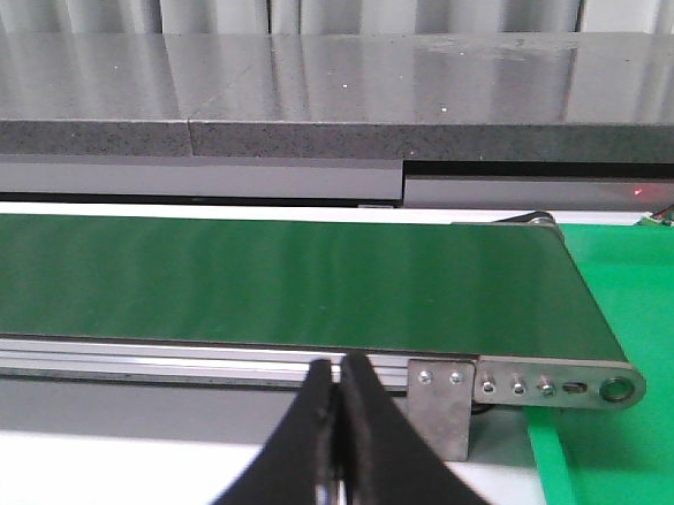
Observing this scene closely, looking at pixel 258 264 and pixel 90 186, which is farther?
pixel 90 186

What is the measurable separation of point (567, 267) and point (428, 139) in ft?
0.802

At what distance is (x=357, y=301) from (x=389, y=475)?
10.45 inches

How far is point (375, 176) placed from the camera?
610mm

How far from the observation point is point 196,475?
31.8 centimetres

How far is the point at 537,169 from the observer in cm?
60.2

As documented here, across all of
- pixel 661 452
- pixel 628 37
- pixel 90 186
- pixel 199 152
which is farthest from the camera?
pixel 628 37

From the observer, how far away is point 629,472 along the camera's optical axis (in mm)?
310

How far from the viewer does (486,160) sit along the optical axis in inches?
22.72

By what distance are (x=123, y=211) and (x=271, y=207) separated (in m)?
0.160

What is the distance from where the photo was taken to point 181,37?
3.478 ft

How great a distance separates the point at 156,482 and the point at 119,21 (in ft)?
3.636

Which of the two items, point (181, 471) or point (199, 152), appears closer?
point (181, 471)

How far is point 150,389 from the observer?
380 mm

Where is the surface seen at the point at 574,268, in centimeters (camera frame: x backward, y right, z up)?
(-37.0, 15.4, -1.0)

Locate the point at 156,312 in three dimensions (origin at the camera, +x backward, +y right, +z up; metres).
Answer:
(-0.332, -0.105, -0.035)

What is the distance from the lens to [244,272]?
0.370 meters

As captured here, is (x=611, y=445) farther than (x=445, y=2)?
No

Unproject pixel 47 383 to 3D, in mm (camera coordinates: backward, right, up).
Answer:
(-386, -195, -89)

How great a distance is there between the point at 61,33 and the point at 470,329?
3.513 ft

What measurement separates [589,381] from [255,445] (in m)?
0.188

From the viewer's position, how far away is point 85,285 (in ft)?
1.173

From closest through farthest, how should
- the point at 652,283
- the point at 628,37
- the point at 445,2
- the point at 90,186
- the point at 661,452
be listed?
1. the point at 661,452
2. the point at 652,283
3. the point at 90,186
4. the point at 628,37
5. the point at 445,2
